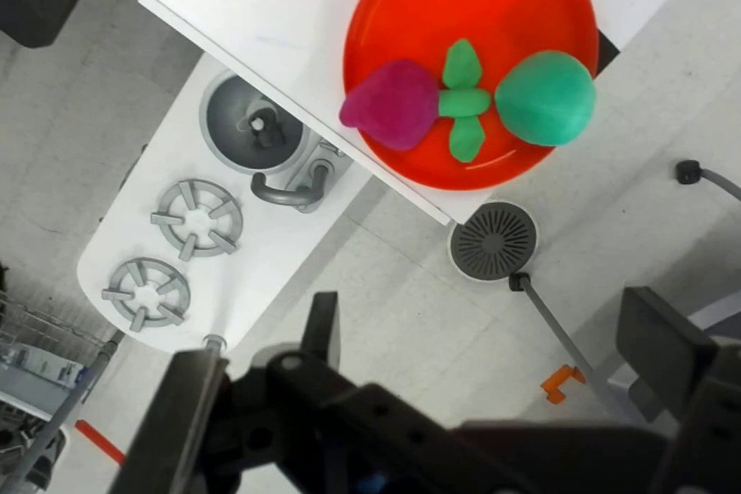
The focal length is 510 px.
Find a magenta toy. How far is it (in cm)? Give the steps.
Position in the image: (392, 105)
Edge pixels: (361, 82), (489, 105)
Apparent size = sqrt((489 - 361)^2 + (105 - 82)^2) = 130 px
Real size ≈ 9.8 cm
Distance from the camera = focal length * real size / apparent size = 510 * 9.8 / 130 = 38.4 cm
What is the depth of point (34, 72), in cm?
112.6
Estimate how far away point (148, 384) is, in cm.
148.1
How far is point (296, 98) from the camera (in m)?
0.393
